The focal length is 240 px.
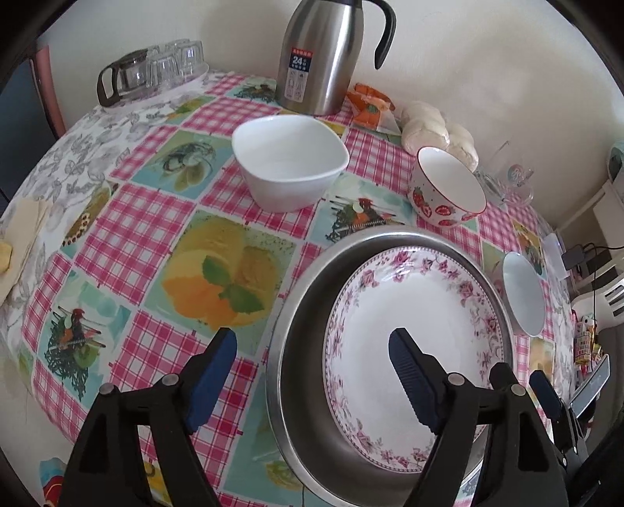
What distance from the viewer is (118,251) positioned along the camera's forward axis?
0.20 metres

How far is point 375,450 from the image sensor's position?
0.12 meters

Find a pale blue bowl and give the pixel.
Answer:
(522, 296)

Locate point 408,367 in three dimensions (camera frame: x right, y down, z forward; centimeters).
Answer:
(4.0, 4.0, 8.6)

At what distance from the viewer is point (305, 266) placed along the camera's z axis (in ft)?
0.75

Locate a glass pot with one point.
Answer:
(156,66)

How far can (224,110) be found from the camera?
12.62 inches

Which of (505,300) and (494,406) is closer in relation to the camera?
(494,406)

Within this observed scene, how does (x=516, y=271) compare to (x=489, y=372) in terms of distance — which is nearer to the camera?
(x=489, y=372)

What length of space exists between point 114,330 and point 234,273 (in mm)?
136

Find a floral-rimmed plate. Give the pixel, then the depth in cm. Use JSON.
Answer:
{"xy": [421, 312], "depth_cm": 19.9}

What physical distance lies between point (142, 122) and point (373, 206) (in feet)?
1.38

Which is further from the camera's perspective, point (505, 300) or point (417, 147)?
point (417, 147)

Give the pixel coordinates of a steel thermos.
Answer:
(315, 59)

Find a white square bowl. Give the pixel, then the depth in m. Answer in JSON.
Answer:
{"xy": [289, 160], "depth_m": 0.279}

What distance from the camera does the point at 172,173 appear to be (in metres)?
0.25

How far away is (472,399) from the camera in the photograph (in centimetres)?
5.7

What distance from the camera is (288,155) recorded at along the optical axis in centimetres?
27.3

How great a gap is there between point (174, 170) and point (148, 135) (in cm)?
12.4

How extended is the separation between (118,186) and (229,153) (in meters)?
0.16

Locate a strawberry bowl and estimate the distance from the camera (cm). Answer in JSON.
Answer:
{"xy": [448, 187], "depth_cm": 29.3}

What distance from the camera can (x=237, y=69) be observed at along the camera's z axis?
41.5cm

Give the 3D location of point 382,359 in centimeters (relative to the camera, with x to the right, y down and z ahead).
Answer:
(5.7, 7.2, 17.4)
